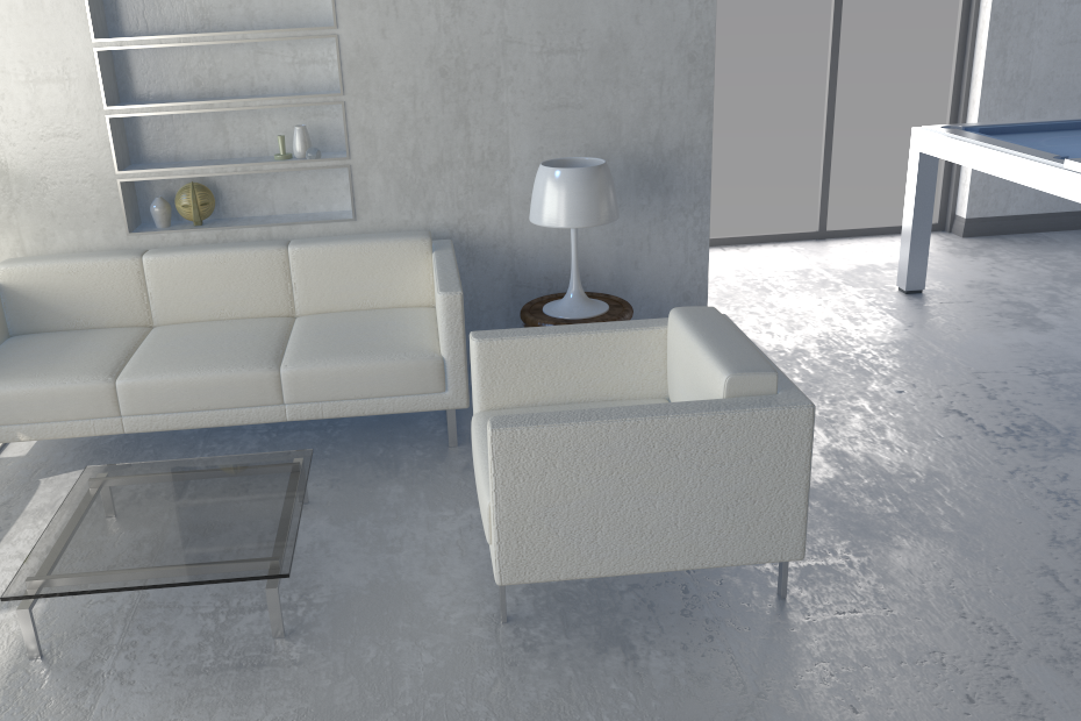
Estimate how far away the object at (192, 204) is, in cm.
429.0
